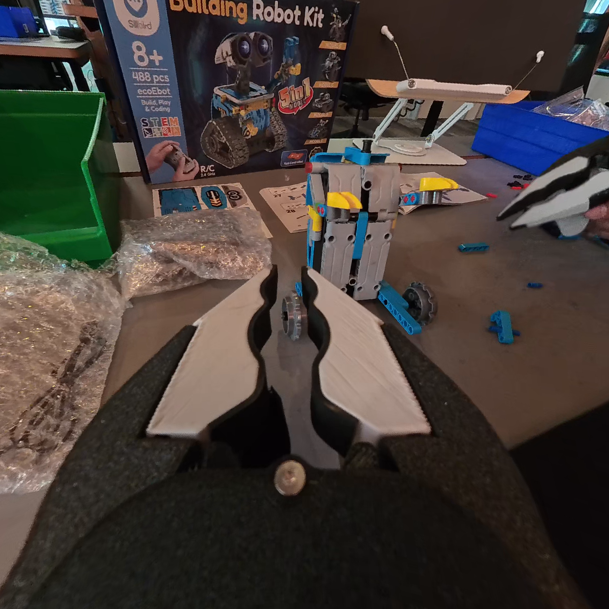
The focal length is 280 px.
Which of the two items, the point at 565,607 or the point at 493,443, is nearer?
the point at 565,607

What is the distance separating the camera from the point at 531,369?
0.786ft

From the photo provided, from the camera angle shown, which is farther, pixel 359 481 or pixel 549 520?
pixel 549 520

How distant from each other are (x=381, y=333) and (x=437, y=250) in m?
0.311

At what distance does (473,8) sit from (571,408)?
612mm

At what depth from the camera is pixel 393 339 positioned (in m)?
0.091

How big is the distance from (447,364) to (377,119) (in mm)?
3629

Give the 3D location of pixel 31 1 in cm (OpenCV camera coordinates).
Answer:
(-176.9, -196.7, 168.6)

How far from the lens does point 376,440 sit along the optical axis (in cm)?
6.5

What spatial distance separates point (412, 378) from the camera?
78 millimetres

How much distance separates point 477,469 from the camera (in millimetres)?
59

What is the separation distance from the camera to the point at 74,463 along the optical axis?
2.22 inches

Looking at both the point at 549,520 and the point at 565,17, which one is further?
the point at 565,17

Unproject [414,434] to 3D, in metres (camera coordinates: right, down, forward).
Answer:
(0.024, 0.029, 0.065)

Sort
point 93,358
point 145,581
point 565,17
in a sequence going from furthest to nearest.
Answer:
point 565,17
point 93,358
point 145,581

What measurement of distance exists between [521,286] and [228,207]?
0.371m

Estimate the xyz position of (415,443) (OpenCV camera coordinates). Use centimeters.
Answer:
(2.4, 3.0, 6.3)

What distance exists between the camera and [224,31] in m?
0.326

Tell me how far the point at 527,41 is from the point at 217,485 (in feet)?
2.547

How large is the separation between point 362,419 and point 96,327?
0.215 m

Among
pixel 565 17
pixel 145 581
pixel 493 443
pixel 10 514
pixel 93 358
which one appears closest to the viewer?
pixel 145 581

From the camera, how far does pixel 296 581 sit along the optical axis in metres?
0.042

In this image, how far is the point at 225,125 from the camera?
0.403 m
